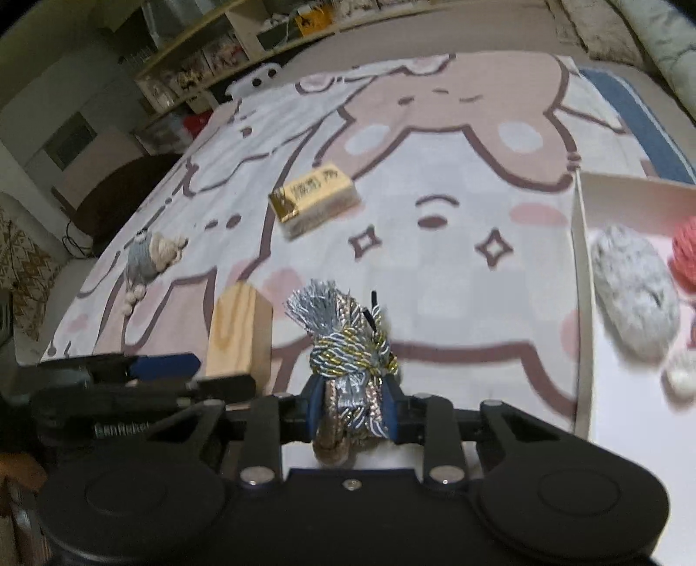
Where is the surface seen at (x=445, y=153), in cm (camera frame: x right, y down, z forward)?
(8.6, -14.3, 28.1)

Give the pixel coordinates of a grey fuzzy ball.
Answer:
(635, 288)

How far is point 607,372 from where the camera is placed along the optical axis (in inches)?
5.37

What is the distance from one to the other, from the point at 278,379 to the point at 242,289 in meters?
0.07

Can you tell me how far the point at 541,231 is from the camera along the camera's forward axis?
205 mm

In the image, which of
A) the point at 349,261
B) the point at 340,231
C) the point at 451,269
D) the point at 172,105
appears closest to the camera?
the point at 451,269

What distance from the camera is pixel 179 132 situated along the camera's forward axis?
1.37m

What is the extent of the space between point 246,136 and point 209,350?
16.05 inches

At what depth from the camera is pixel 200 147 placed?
52.1 centimetres

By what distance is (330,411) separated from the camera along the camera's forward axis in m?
0.12

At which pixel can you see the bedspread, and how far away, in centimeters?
[434,279], 21.6 centimeters

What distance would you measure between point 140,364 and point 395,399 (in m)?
0.20

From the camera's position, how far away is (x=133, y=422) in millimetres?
111

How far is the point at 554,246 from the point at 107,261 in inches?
22.21

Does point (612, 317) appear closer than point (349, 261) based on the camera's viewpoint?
Yes

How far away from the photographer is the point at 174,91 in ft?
3.96

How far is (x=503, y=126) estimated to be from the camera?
0.28 meters

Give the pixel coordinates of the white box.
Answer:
(581, 304)

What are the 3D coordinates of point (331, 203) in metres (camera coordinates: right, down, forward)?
(-0.021, -0.087, 0.275)

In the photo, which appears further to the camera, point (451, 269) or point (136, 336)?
point (136, 336)
